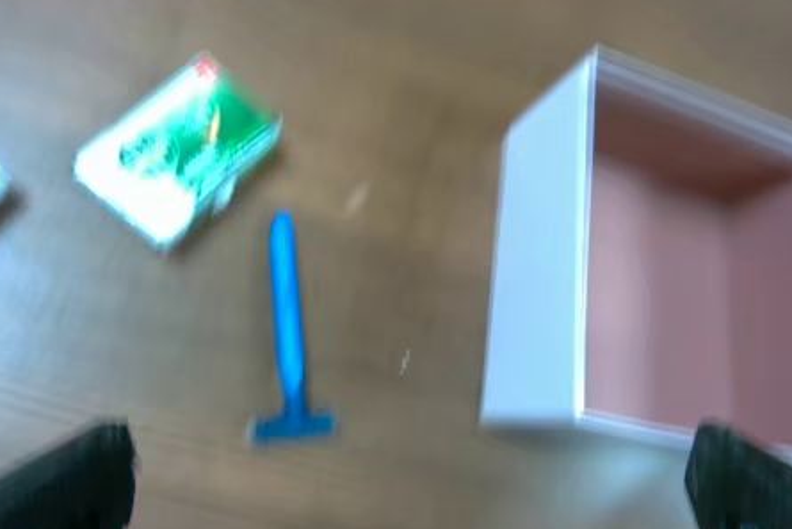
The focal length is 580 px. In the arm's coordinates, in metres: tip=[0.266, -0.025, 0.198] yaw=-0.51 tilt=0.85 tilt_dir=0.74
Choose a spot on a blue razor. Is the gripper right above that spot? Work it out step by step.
Blue razor: pixel (299, 423)
Going straight down, the gripper lands at: (263, 446)
Gap right in the picture: about 0.016 m
Gap up in the picture: about 0.011 m
Picture right, in the arm's axes = (cos(yaw), sin(yaw)) = (cos(-0.51), sin(-0.51)) = (0.873, -0.488)
Picture up, in the arm's axes = (-sin(yaw), cos(yaw)) = (0.488, 0.873)
Move = gap right * picture right + gap up * picture up = 0.016 * (0.873, -0.488) + 0.011 * (0.488, 0.873) = (0.019, 0.002) m
New position = tip + move = (0.266, -0.025) + (0.019, 0.002) = (0.285, -0.023) m
Distance to move = sqrt(0.019^2 + 0.002^2) = 0.019 m
Lined up (within 0.02 m)? 0.019 < 0.02, so yes
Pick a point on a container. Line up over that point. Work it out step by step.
Container: pixel (675, 321)
Going straight down, the gripper lands at: (263, 446)
Gap right in the picture: about 0.269 m
Gap up in the picture: about 0.084 m
Picture right, in the arm's axes = (cos(yaw), sin(yaw)) = (cos(-0.51), sin(-0.51)) = (0.873, -0.488)
Picture up, in the arm's axes = (-sin(yaw), cos(yaw)) = (0.488, 0.873)
Move = gap right * picture right + gap up * picture up = 0.269 * (0.873, -0.488) + 0.084 * (0.488, 0.873) = (0.276, -0.058) m
New position = tip + move = (0.266, -0.025) + (0.276, -0.058) = (0.542, -0.083) m
Distance to move = sqrt(0.276^2 + (-0.058)^2) = 0.282 m
Lined up already (within 0.02 m)? 0.282 >= 0.02, so no
